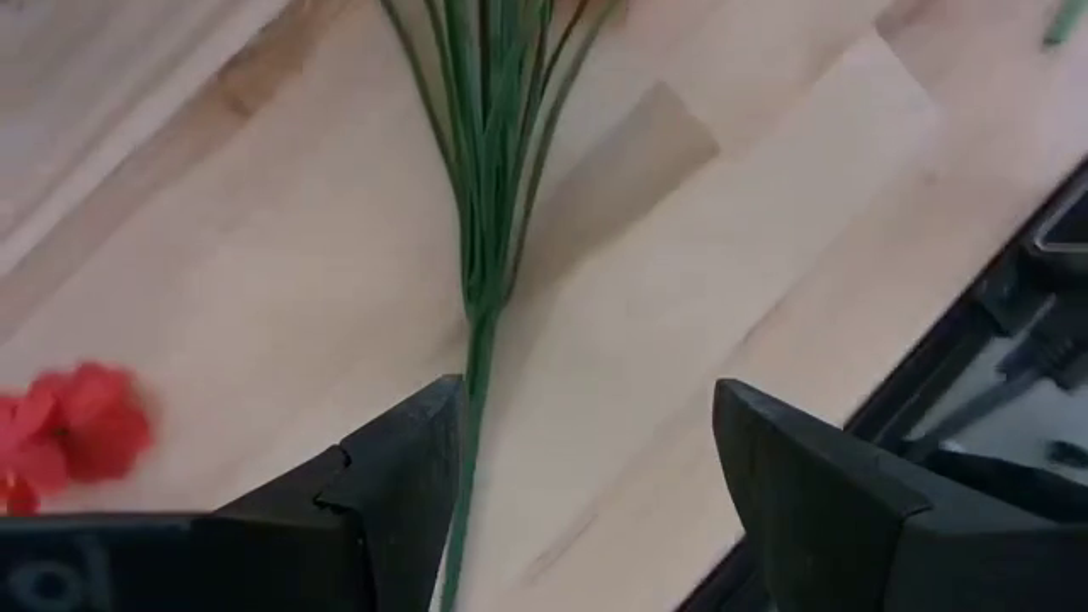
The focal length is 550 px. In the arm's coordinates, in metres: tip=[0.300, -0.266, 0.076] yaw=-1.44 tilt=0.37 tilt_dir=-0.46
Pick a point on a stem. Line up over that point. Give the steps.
Stem: pixel (481, 334)
Spot straight below the gripper: (532, 360)
Gap right in the image ~ -0.017 m
Gap up in the image ~ 0.009 m
Image right, in the arm's axes = (cos(yaw), sin(yaw)) = (cos(-1.44), sin(-1.44)) = (0.130, -0.991)
Image up, in the arm's axes = (-sin(yaw), cos(yaw)) = (0.991, 0.130)
Move = gap right * image right + gap up * image up = -0.017 * (0.130, -0.991) + 0.009 * (0.991, 0.130) = (0.007, 0.018) m
Goal = tip + move = (0.300, -0.266) + (0.007, 0.018) = (0.307, -0.248) m
Length of the move = sqrt(0.007**2 + 0.018**2) = 0.019 m
Lined up already (within 0.02 m)? 0.019 < 0.02, so yes
